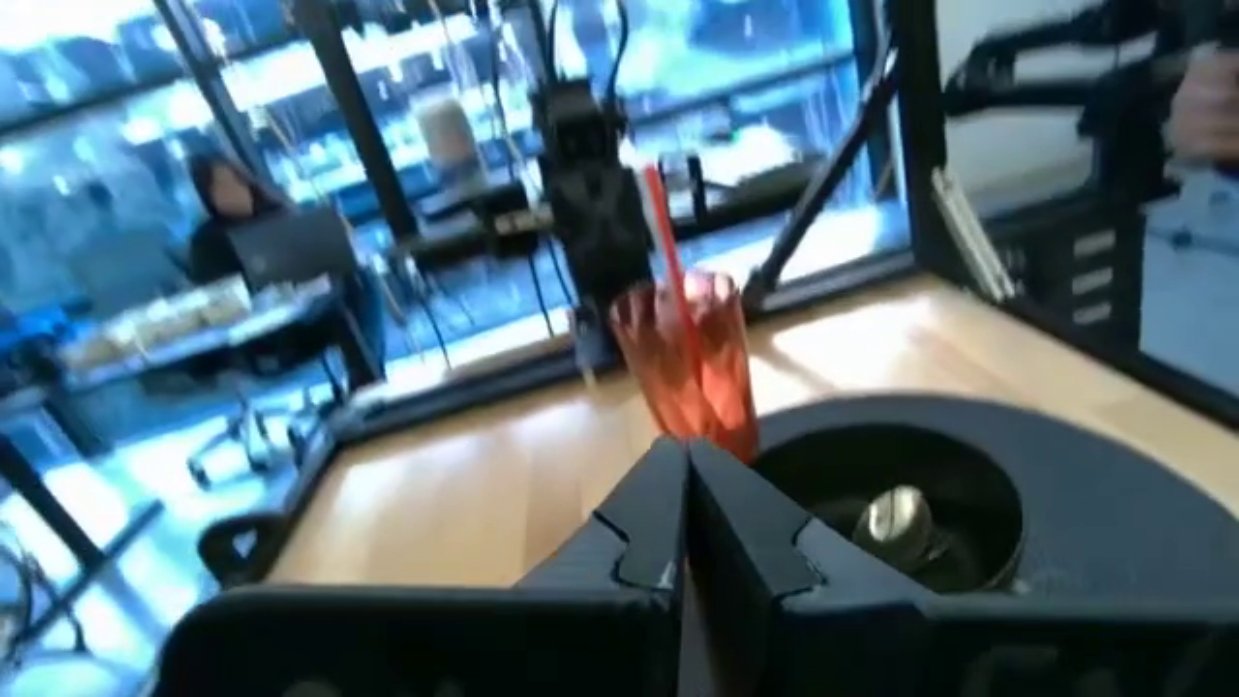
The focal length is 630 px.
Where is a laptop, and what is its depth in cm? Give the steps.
Pixel: (295, 248)
Opposite edges: (240, 263), (349, 235)
Size in the image = sqrt((349 - 240)^2 + (263 - 235)^2) = 113 px
Actual size: about 36.2 cm
Distance from the camera = focal length * actual size / size in the image = 630 * 36.2 / 113 = 201.8 cm
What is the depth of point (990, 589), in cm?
28.0
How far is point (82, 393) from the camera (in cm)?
195.0
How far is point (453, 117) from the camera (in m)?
1.361
